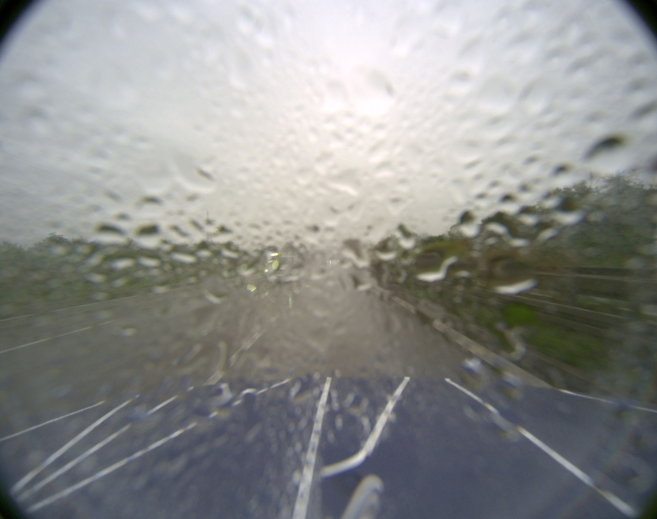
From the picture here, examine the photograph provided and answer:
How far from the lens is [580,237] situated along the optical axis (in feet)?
86.6

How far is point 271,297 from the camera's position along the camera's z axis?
34.2 feet

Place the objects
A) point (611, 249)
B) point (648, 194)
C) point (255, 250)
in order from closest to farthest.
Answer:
1. point (611, 249)
2. point (648, 194)
3. point (255, 250)

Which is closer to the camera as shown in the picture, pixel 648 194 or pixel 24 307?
pixel 24 307

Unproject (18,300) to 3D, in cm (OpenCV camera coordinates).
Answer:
(-1441, 178, 1067)

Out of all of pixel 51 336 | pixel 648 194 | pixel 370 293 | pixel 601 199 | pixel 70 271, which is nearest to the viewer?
pixel 51 336

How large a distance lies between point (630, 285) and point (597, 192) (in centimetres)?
3870

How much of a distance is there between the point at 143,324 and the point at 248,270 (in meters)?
37.7

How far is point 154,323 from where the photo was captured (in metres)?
6.59

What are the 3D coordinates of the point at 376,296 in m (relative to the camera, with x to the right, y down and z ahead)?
(2.03, 1.49, 10.11)

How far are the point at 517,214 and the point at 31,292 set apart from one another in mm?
58011

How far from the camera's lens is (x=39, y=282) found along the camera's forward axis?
13.4 m

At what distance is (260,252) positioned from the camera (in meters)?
66.7

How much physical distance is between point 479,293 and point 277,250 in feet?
239

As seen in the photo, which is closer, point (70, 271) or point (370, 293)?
point (370, 293)

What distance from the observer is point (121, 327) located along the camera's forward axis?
240 inches

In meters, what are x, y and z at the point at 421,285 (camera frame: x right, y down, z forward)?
(3.45, 0.89, 8.71)

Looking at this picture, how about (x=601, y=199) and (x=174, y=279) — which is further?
(x=601, y=199)

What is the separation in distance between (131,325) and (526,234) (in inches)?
1932

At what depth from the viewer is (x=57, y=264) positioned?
49.8 ft

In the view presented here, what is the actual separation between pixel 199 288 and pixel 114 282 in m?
8.07

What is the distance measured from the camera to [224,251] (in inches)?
1716

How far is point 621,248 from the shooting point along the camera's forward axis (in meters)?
21.9
